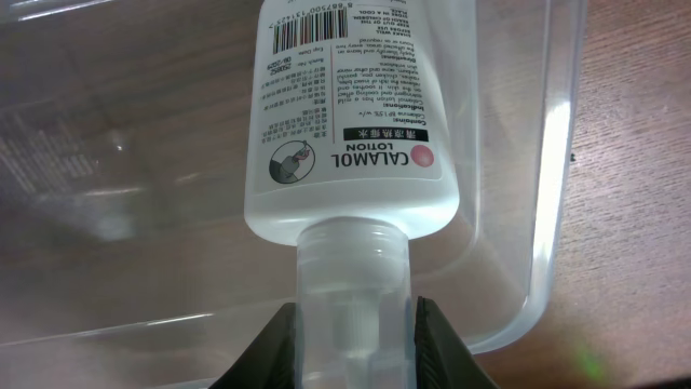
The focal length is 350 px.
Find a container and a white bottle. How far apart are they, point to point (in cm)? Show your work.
Container: pixel (145, 284), depth ≈ 21.6 cm
White bottle: pixel (351, 188), depth ≈ 7.9 cm
Difference across the image ≈ 13.7 cm
Depth difference = 21.6 - 7.9 = 13.7 cm
Total distance = √(difference across the image² + depth difference²) = √(13.7² + 13.7²) = 19.4 cm
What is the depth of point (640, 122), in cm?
18.0
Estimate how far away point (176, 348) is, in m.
0.24
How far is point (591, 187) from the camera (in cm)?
19.7
